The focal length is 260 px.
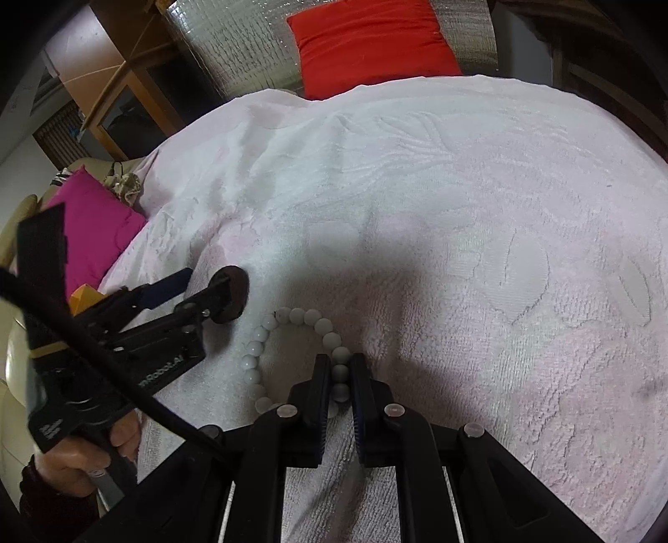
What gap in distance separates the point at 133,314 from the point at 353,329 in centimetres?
16.6

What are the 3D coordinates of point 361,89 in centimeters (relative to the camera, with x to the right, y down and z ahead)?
(4.4, -37.9, 36.3)

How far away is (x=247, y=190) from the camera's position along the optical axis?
248mm

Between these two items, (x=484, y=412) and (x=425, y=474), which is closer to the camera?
(x=425, y=474)

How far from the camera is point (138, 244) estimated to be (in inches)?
14.05

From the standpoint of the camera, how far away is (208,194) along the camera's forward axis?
0.987ft

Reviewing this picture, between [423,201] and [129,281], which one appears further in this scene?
[129,281]

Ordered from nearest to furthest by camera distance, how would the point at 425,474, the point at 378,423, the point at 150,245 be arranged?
the point at 425,474 < the point at 378,423 < the point at 150,245

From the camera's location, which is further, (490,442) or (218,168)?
(218,168)

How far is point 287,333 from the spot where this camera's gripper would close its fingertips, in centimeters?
3.6

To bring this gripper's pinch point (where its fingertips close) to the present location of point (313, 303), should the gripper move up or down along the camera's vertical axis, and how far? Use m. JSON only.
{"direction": "up", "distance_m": 0.032}

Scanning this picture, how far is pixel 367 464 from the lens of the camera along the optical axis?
67 mm

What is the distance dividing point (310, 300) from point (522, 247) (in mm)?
128

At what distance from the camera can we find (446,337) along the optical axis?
111 mm

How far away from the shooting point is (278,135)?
34.2 cm

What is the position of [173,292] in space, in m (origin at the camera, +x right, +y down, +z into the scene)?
(-0.138, -0.002, 0.184)

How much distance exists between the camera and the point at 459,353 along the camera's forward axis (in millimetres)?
105

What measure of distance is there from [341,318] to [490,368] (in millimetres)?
79

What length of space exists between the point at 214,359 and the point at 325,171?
180 millimetres

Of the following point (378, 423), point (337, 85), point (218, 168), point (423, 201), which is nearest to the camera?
point (378, 423)

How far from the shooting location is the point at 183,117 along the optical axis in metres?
0.617

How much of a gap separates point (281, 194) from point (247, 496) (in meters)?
0.224

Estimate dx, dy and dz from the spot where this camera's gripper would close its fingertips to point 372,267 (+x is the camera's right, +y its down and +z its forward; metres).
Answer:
(0.018, -0.052, 0.014)

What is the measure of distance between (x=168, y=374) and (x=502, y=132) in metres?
0.316

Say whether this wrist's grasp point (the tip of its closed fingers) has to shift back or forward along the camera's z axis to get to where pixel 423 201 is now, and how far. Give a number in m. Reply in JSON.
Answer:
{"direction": "forward", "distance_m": 0.023}

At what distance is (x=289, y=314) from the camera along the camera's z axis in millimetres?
147

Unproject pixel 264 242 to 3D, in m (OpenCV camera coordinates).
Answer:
(-0.055, -0.039, 0.186)
